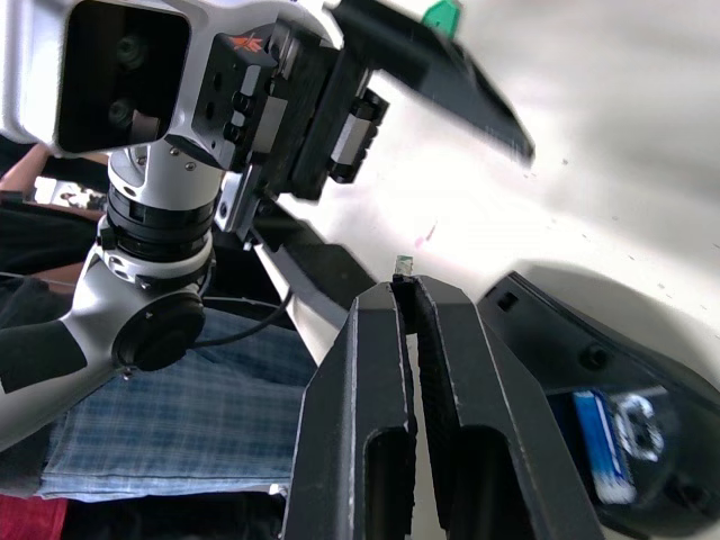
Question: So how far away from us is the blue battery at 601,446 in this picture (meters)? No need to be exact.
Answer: 0.14 m

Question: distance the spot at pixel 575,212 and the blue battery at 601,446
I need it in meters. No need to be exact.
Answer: 0.10 m

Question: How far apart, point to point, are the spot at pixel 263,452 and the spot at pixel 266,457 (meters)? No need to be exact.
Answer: 0.01 m

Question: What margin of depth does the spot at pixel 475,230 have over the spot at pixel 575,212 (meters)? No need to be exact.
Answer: 0.04 m

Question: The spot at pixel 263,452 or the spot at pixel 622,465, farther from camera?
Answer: The spot at pixel 263,452

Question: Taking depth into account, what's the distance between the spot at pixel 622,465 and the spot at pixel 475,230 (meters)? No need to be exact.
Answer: 0.13 m

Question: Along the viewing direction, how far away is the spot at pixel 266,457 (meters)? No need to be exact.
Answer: 0.73 m

